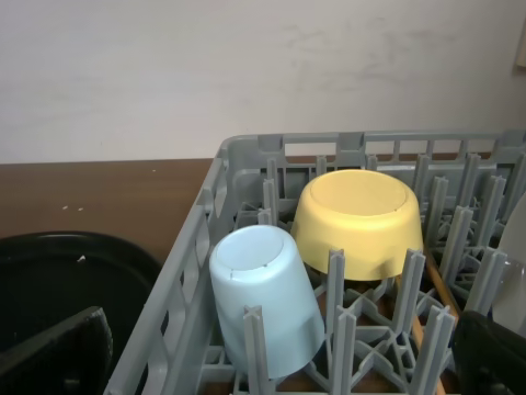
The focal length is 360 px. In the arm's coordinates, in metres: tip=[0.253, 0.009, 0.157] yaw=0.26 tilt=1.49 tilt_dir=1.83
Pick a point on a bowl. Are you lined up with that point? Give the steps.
Bowl: pixel (358, 221)
Spot straight below the gripper: below the picture
Gap right in the picture ≈ 0.058 m
Gap up in the picture ≈ 0.163 m
Picture right, in the arm's axes = (cos(yaw), sin(yaw)) = (cos(0.26), sin(0.26)) = (0.966, 0.257)
Picture up, in the arm's axes = (-sin(yaw), cos(yaw)) = (-0.257, 0.966)
Move = gap right × picture right + gap up × picture up = 0.058 × (0.966, 0.257) + 0.163 × (-0.257, 0.966) = (0.014, 0.172) m
Goal = tip + move = (0.253, 0.009) + (0.014, 0.172) = (0.267, 0.181) m
Length of the move = √(0.014² + 0.172²) = 0.173 m
Lined up (within 0.02 m)? 0.173 ≥ 0.02, so no
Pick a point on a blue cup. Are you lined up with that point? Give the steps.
Blue cup: pixel (263, 296)
Spot straight below the gripper: below the picture
Gap right in the picture ≈ -0.012 m
Gap up in the picture ≈ 0.090 m
Picture right, in the arm's axes = (cos(yaw), sin(yaw)) = (cos(0.26), sin(0.26)) = (0.966, 0.257)
Picture up, in the arm's axes = (-sin(yaw), cos(yaw)) = (-0.257, 0.966)
Move = gap right × picture right + gap up × picture up = -0.012 × (0.966, 0.257) + 0.090 × (-0.257, 0.966) = (-0.035, 0.084) m
Goal = tip + move = (0.253, 0.009) + (-0.035, 0.084) = (0.218, 0.093) m
Length of the move = √((-0.035)² + 0.084²) = 0.091 m
Lined up (within 0.02 m)? 0.091 ≥ 0.02, so no
